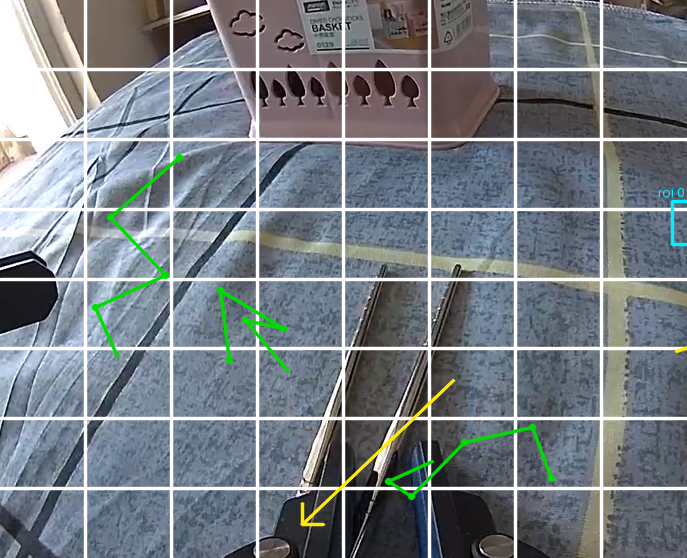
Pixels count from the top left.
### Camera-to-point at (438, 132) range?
The photo places the point at (438, 132) at a depth of 23.4 centimeters.

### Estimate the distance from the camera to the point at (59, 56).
By my estimate, the point at (59, 56) is 113.6 centimeters from the camera.

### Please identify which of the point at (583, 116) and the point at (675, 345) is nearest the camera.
Weighing the point at (583, 116) against the point at (675, 345) for camera distance, the nearer is the point at (675, 345).

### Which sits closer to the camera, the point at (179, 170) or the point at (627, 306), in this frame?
In the depth comparison of the point at (179, 170) and the point at (627, 306), the closer one is the point at (627, 306).

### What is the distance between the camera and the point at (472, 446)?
Seen from the camera, the point at (472, 446) lies at a depth of 11.8 centimeters.

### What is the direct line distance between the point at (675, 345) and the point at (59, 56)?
Going straight from the point at (675, 345) to the point at (59, 56) covers 158.3 centimeters.

